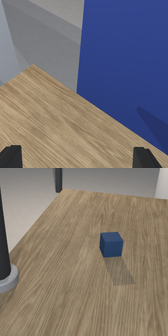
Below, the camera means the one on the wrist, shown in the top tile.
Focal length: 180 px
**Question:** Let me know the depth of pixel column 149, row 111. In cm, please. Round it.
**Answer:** roughly 73cm

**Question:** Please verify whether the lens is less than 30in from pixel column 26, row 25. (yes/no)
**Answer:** no

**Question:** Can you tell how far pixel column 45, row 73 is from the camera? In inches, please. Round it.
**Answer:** roughly 21in

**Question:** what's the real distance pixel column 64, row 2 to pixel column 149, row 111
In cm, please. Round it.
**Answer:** roughly 201cm

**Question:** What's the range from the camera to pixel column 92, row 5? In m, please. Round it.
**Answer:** roughly 0.59m

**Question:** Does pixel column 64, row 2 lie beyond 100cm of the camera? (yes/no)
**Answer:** yes

